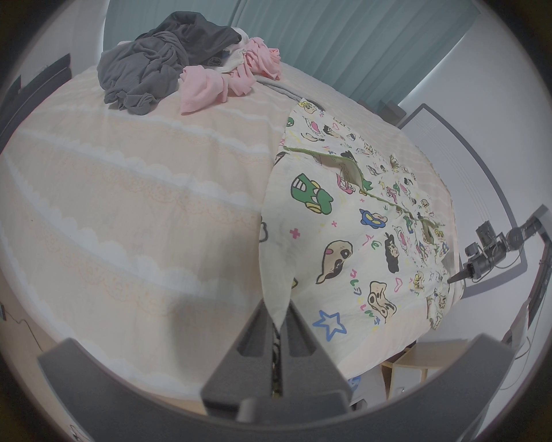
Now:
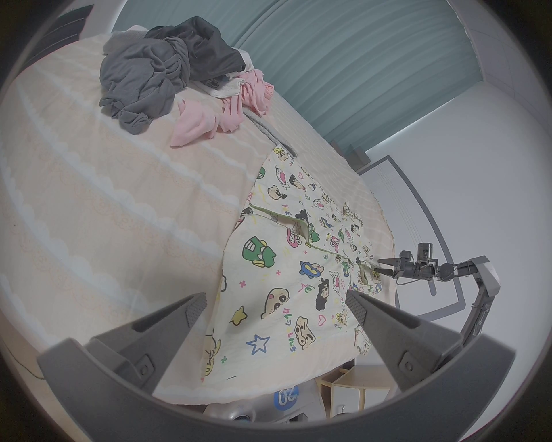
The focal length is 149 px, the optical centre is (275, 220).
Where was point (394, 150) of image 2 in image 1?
[427, 97]
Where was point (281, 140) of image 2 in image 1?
[303, 97]
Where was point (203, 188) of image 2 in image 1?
[223, 141]
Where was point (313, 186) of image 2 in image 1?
[352, 136]
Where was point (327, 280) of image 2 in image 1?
[392, 236]
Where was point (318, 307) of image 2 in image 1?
[392, 269]
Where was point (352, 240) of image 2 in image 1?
[409, 193]
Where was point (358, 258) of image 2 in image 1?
[419, 213]
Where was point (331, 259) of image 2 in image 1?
[392, 210]
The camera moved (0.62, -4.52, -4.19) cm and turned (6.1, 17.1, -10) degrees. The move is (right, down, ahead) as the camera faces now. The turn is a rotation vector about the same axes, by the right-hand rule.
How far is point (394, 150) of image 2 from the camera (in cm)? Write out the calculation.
Same point in image 1: (427, 97)
Lens distortion: too large to triangulate
Estimated depth ≈ 126.4 cm
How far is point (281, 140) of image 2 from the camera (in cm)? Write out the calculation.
Same point in image 1: (303, 97)
Lens distortion: too large to triangulate
Estimated depth ≈ 41.3 cm
